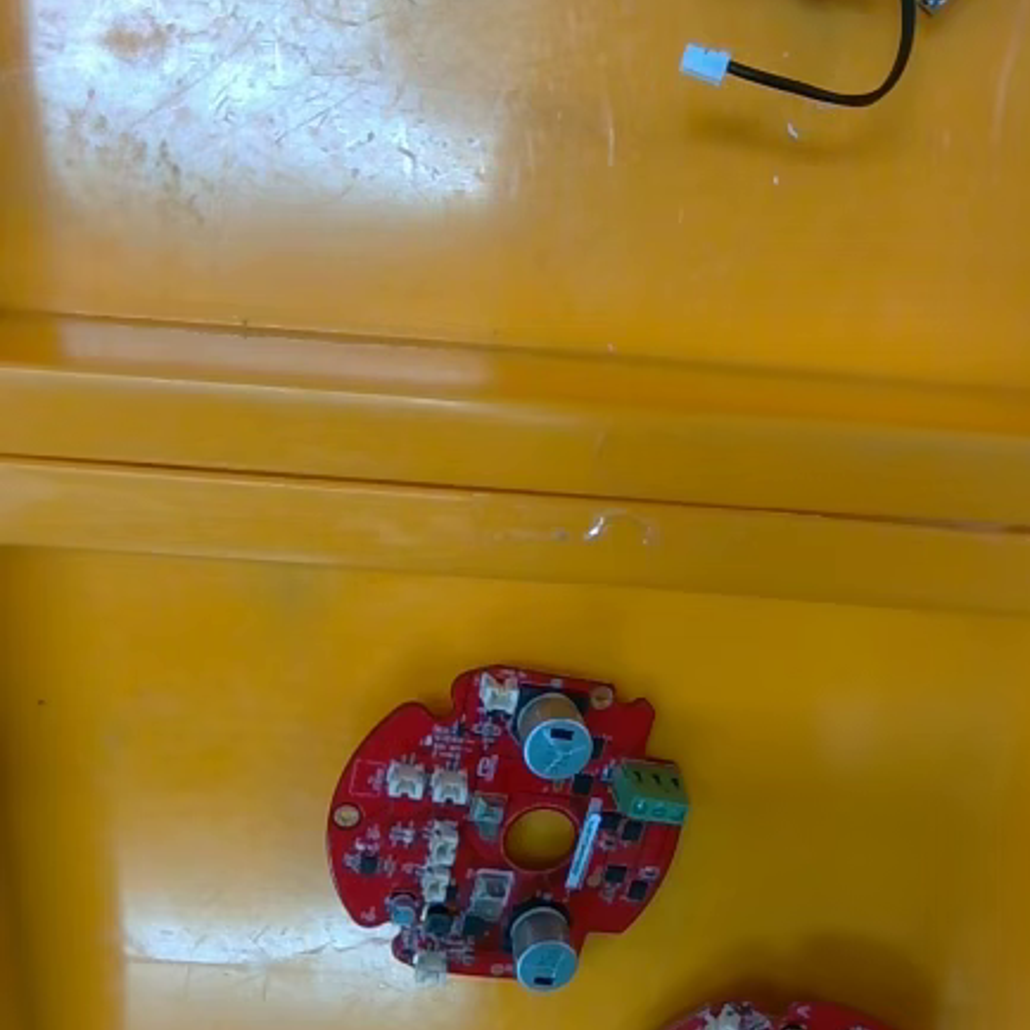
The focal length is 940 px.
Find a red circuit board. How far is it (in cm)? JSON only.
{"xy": [378, 853], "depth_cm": 23.6}
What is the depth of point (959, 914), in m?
0.26
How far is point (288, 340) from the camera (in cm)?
20.5
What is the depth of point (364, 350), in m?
0.20
